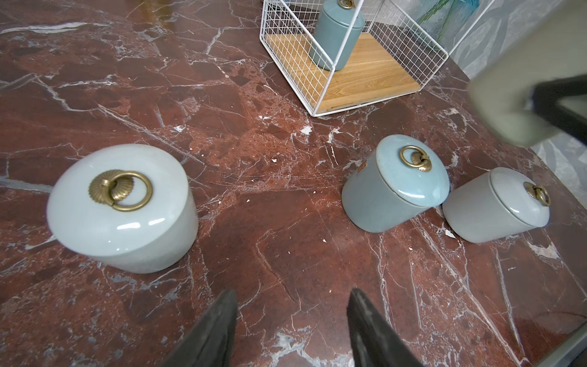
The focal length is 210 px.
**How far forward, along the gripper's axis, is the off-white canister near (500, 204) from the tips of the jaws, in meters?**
0.139 m.

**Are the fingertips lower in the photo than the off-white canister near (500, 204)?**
Yes.

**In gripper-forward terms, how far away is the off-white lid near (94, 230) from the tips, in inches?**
1.1 in.

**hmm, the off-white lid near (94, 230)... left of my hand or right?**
Left.

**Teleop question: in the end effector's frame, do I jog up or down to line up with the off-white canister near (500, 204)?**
Down.

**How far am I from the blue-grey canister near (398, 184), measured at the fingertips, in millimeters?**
146 mm.

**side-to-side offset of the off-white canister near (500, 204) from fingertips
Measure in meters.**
Right: 0.242 m.

